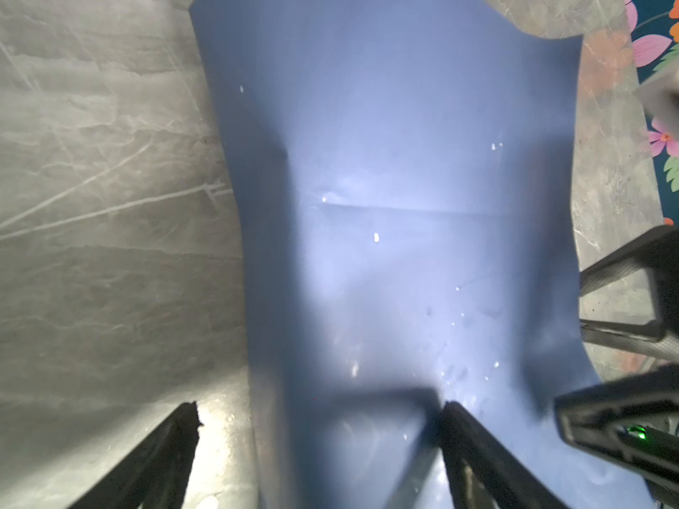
<question>Need the closer of the spot at pixel (188, 417) and the spot at pixel (120, 46) to the camera.</question>
<answer>The spot at pixel (188, 417)</answer>
<question>Need the closer of the spot at pixel (181, 256) and the spot at pixel (567, 423) to the camera.</question>
<answer>The spot at pixel (567, 423)</answer>
<question>How much distance separates the camera from the spot at pixel (12, 317)? Use cm.</question>
<answer>9.6 centimetres</answer>
<question>What is the distance between the spot at pixel (120, 46) and the spot at pixel (121, 32), measured point to point? Use cm.</question>
<answer>0.6 centimetres</answer>
<question>What's the spatial distance between the spot at pixel (7, 257) and the spot at pixel (188, 417)? Use cm.</question>
<answer>8.7 centimetres</answer>
<question>Please report the distance between the lens and the spot at pixel (121, 32). Use cm.</question>
<answer>11.6 centimetres</answer>
<question>distance camera the spot at pixel (7, 257)
Use cm.</question>
<answer>9.6 centimetres</answer>
